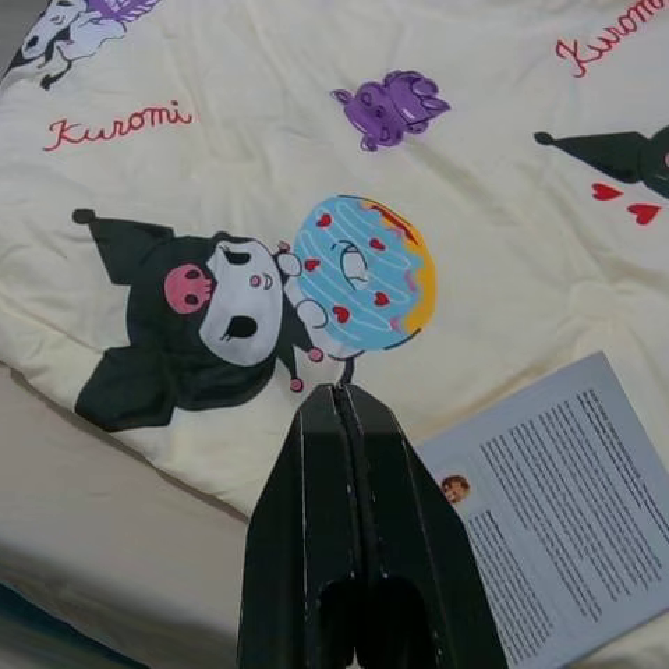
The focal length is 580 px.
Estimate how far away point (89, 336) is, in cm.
41.9
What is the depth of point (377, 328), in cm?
40.6
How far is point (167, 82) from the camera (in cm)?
55.6
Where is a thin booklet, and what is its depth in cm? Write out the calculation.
Position in the image: (590, 509)
Endpoints: (501, 403), (622, 632)
Span in the image = √((622 - 501)² + (632 - 403)²) = 259 px
Real span ≈ 13.6 cm
Distance = focal length × real span / span in the image = 580 × 13.6 / 259 = 30.5 cm
